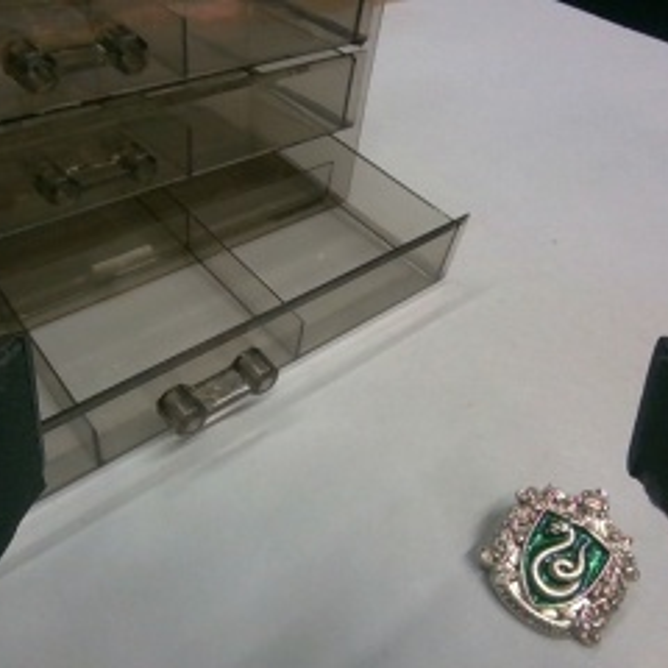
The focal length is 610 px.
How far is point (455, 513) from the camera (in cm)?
17.0
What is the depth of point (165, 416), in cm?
16.7
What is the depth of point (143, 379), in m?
0.16
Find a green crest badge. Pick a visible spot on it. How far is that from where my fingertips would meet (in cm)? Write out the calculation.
Where the fingertips would meet: pixel (329, 374), depth ≈ 11.4 cm
Green crest badge: pixel (558, 560), depth ≈ 15.3 cm
Forward = object depth − fingertip depth = 15.3 − 11.4 = 3.9 cm
Right of the fingertips ≈ 6.1 cm
Down from the fingertips ≈ 5.0 cm
Total distance = √(forward² + right² + down²) = √(3.9² + 6.1² + 5.0²) = 8.8 cm
